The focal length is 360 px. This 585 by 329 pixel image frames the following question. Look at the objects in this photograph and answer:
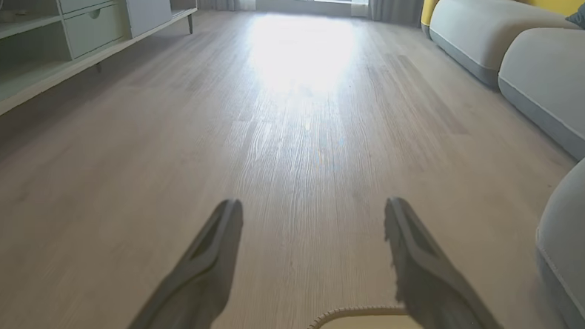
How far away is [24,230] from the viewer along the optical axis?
0.84 meters

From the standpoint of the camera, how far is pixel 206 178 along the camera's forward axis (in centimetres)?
102.2

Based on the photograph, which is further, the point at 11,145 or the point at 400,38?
the point at 400,38

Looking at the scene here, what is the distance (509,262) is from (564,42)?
0.96 metres

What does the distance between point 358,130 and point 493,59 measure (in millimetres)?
864

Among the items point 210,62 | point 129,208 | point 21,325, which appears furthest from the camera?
point 210,62

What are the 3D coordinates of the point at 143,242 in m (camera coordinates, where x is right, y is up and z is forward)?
(-0.321, -0.169, 0.810)

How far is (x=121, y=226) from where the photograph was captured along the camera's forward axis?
856mm

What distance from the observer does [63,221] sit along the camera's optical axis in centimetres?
86.9

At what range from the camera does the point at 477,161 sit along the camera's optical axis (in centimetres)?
113.6

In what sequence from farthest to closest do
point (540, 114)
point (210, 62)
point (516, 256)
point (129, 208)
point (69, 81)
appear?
1. point (210, 62)
2. point (69, 81)
3. point (540, 114)
4. point (129, 208)
5. point (516, 256)

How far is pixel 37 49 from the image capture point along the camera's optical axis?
1.25 metres

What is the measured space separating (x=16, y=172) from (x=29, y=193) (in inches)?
4.91

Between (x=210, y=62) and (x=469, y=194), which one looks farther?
(x=210, y=62)

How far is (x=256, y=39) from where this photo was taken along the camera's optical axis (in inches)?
95.06

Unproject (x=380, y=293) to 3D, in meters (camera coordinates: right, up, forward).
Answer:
(0.169, -0.250, 0.685)

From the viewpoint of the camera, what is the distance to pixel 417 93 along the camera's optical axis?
5.347 feet

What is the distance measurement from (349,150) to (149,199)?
23.64 inches

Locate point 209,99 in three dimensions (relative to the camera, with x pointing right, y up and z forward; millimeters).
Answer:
(-334, 264, 1513)

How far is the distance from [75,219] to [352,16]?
3070 mm

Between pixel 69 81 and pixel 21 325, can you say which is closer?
pixel 21 325

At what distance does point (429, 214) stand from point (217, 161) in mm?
624

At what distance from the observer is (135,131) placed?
1.26 metres
